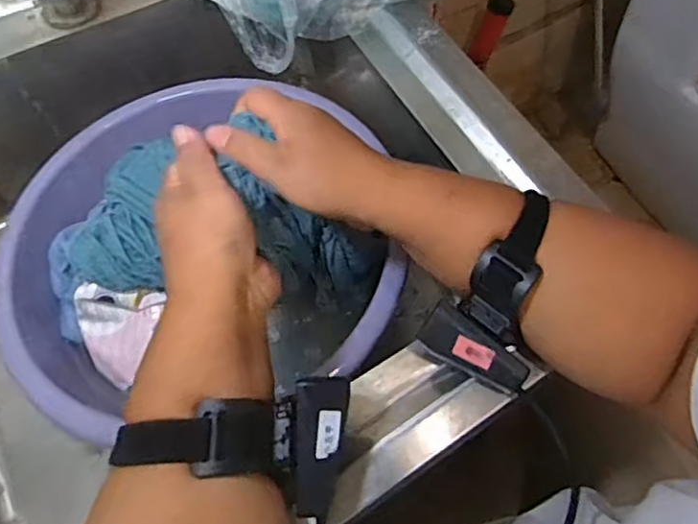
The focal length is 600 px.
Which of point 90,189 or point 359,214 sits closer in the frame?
point 359,214

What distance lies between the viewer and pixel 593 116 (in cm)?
131.6

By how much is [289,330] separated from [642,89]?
86.9 cm

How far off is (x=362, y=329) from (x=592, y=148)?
3.633 feet

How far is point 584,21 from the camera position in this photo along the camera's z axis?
1.161m

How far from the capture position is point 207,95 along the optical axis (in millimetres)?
582

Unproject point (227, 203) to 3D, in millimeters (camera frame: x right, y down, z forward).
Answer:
(-69, -37, 368)

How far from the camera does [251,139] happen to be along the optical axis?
0.389m

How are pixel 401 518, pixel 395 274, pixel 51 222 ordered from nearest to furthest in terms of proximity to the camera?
pixel 395 274, pixel 51 222, pixel 401 518

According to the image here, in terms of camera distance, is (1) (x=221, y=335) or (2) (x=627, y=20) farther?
(2) (x=627, y=20)

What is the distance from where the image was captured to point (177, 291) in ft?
1.143

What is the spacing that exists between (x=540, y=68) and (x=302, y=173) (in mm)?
1126

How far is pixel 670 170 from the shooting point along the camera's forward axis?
114.8cm

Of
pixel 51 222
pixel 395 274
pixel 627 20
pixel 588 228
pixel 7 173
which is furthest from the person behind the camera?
pixel 627 20

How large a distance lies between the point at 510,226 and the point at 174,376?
0.662ft

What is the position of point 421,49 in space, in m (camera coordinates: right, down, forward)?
(0.066, -0.192, 0.515)

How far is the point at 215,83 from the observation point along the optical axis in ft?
1.923

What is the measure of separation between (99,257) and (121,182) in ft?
0.218

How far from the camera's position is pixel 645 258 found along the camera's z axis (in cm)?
32.1

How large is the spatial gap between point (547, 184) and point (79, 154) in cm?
40.5

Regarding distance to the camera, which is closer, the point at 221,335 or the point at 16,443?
the point at 221,335

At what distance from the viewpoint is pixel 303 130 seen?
0.385 metres

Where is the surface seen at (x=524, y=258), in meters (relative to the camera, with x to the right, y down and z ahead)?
(0.104, -0.003, 0.345)
